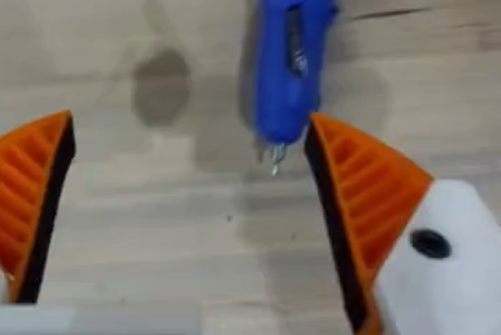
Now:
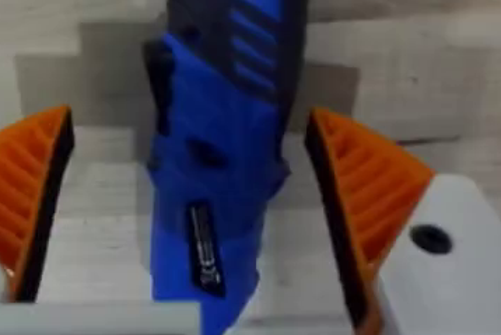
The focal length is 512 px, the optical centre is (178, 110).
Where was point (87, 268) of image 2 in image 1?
[203, 123]
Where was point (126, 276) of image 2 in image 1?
[229, 130]
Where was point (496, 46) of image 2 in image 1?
out of view
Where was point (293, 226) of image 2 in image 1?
[342, 83]
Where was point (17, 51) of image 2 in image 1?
out of view
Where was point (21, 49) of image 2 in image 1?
out of view
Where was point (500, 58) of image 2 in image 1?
out of view
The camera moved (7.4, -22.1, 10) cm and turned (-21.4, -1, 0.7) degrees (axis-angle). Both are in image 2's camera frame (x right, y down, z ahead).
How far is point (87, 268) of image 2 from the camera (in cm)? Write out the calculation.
In image 1: (203, 123)
Lens distortion: small
Corrected for the turn = (203, 123) rotated by (21.4, 1, -0.7) degrees = (213, -76)
Parallax in y = -76 − 268 = -344 px
Pixels from centre = -76 − 110 = -186 px
Depth = (focal length × move down − pixels from centre × move ahead) / parallax = (512 × (-22.1) − (-186) × 10) / (-344) = (-11315.2 − (-1860)) / (-344) = -9455.2 / (-344) = 27.5 cm
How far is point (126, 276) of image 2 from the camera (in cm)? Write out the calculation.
In image 1: (229, 130)
Lens distortion: small
Corrected for the turn = (229, 130) rotated by (21.4, 1, -0.7) degrees = (240, -69)
Parallax in y = -69 − 276 = -345 px
Pixels from centre = -69 − 110 = -179 px
Depth = (focal length × move down − pixels from centre × move ahead) / parallax = (512 × (-22.1) − (-179) × 10) / (-345) = (-11315.2 − (-1790)) / (-345) = -9525.2 / (-345) = 27.6 cm
